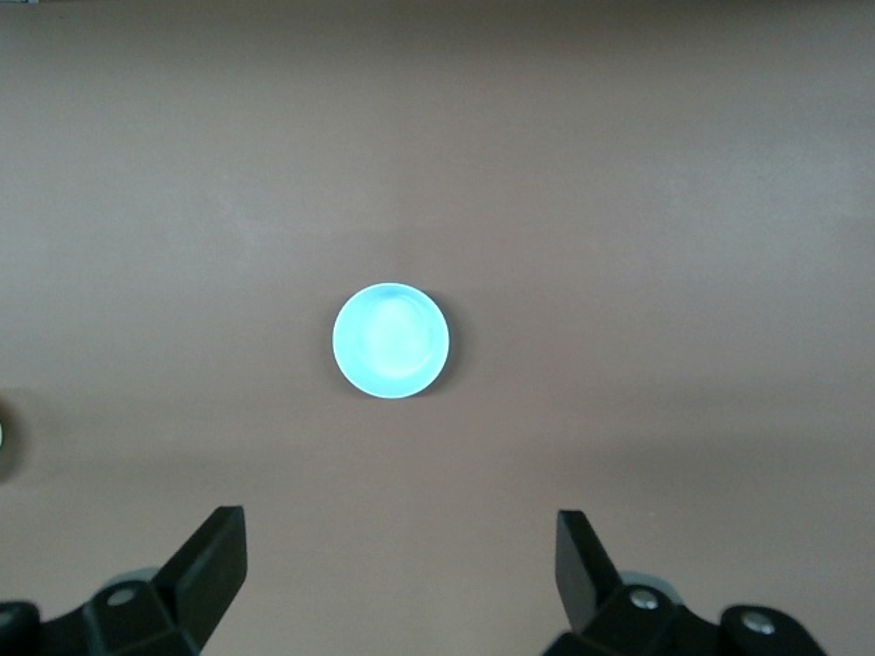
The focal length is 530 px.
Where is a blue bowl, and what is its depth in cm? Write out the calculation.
Location: (393, 340)
Edges: (331, 340), (450, 340)
Size in pixels = 450 − 331 = 119 px
True size ≈ 12.6 cm
Depth = focal length × true size / size in pixels = 530 × 12.6 / 119 = 56.1 cm
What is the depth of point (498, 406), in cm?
59.1
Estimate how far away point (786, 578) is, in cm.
59.0
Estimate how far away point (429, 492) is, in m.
0.603
